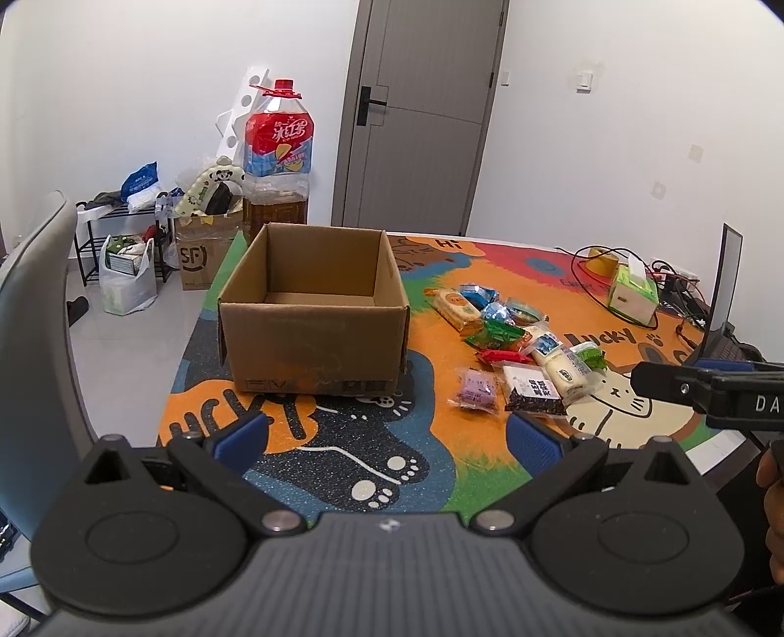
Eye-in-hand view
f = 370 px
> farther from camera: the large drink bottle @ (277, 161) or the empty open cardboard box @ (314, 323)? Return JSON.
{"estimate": "large drink bottle"}
